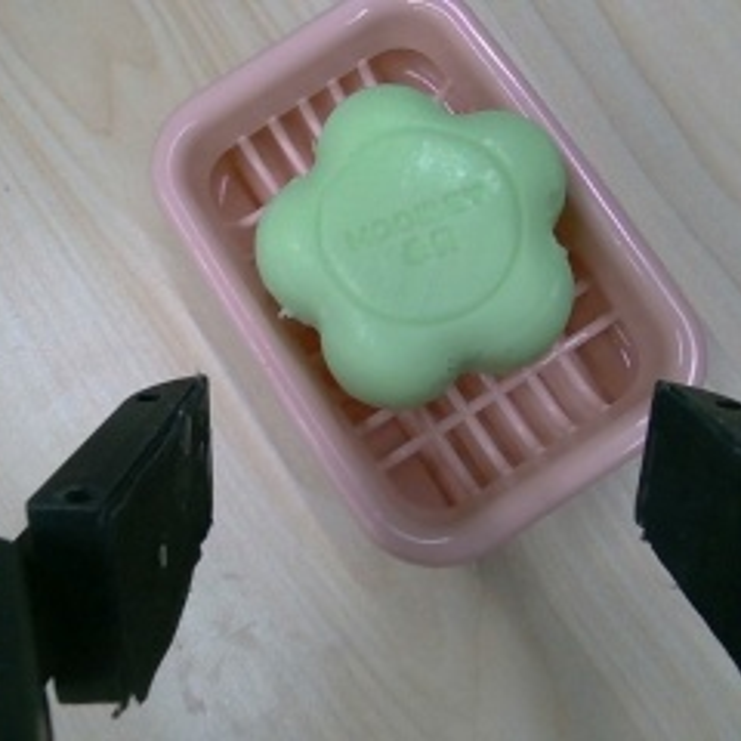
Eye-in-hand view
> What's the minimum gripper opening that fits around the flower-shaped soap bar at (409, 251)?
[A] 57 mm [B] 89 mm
[A]
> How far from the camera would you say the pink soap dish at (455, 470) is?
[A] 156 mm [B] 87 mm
[A]
